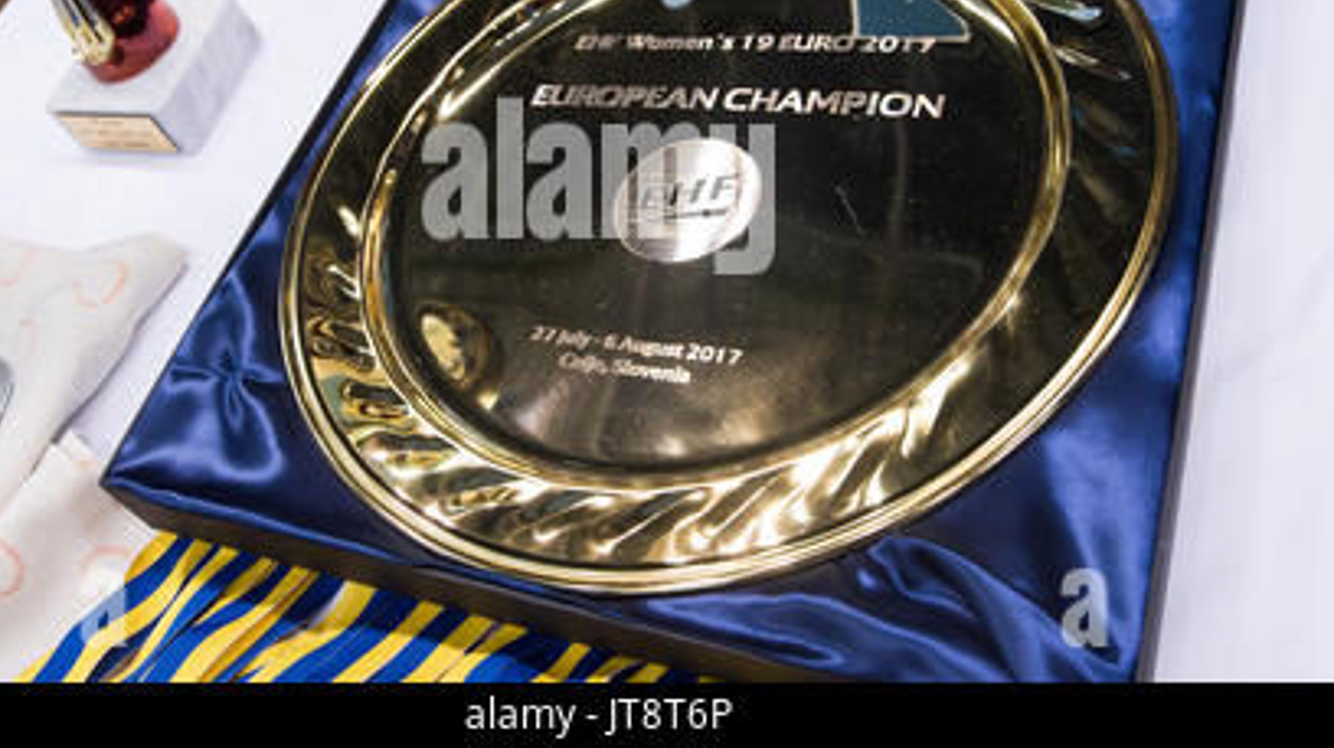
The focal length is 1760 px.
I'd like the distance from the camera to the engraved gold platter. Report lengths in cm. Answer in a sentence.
The picture puts the engraved gold platter at a depth of 61.7cm.
